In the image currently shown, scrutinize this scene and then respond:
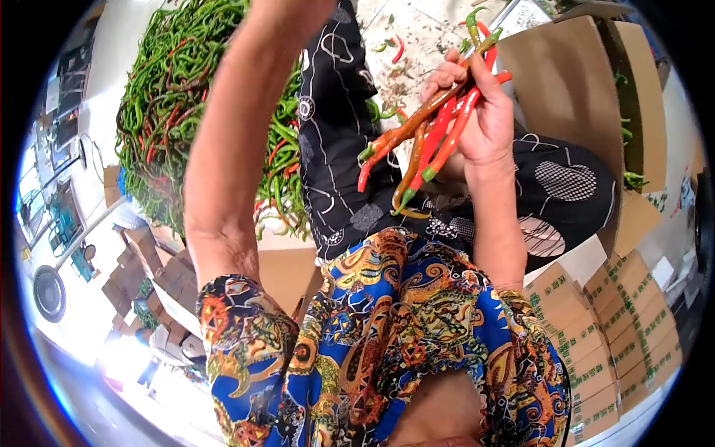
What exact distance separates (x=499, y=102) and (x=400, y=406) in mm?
286

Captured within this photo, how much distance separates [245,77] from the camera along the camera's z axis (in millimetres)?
118

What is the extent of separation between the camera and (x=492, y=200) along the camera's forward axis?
0.240 m

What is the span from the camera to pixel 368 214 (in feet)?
1.243

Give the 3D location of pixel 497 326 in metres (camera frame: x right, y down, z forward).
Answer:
(0.135, 0.102, 0.188)

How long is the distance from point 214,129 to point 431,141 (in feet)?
0.676

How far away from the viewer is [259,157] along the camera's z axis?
0.195 m

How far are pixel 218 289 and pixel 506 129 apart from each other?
318 millimetres

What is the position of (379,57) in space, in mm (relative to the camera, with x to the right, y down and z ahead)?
(36, -414, 449)

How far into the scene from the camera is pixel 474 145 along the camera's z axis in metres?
0.214

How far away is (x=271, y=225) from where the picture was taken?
31.89 inches

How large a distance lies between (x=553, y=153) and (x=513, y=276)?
181 mm

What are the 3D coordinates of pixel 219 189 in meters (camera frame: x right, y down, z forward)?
(-0.128, -0.032, 0.171)

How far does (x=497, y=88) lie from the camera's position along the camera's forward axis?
0.536 feet

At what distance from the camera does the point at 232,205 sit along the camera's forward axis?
0.615 feet

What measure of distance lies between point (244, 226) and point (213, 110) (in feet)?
0.410

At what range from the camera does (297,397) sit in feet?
0.452
